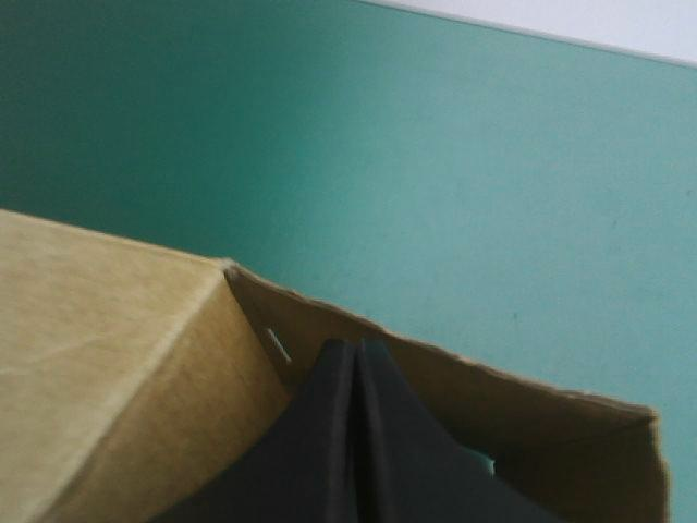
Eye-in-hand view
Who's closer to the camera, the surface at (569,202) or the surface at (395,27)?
The surface at (569,202).

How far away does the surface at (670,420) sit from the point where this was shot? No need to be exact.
29 centimeters.

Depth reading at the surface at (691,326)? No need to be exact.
31 centimeters.

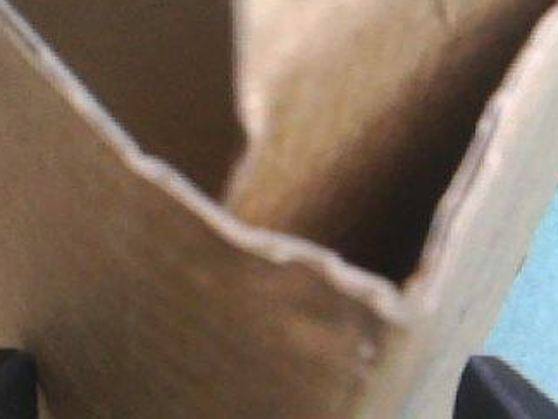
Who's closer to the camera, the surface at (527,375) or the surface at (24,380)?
The surface at (24,380).

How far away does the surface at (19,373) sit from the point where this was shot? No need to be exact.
11 centimeters.

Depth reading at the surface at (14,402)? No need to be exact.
11 centimeters.

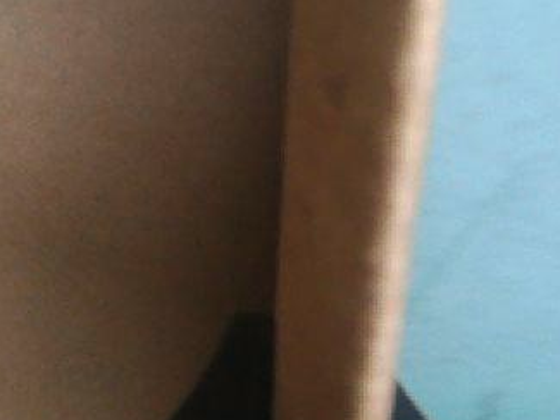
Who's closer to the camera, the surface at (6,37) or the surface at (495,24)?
The surface at (6,37).

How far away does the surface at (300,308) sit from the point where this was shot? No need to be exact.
7 centimeters.

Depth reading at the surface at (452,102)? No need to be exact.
17 centimeters.

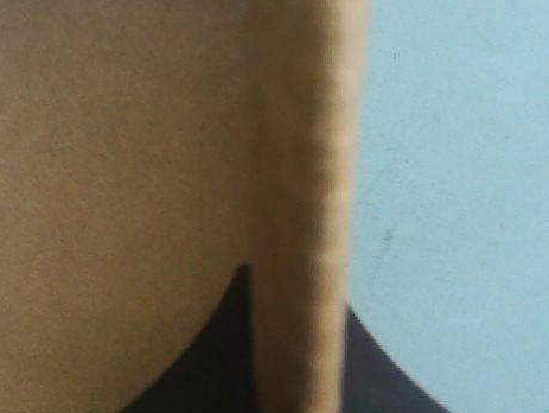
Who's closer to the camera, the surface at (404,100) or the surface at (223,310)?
The surface at (223,310).

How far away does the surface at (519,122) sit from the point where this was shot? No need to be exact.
45 centimeters.

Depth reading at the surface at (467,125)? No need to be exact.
45 centimeters.

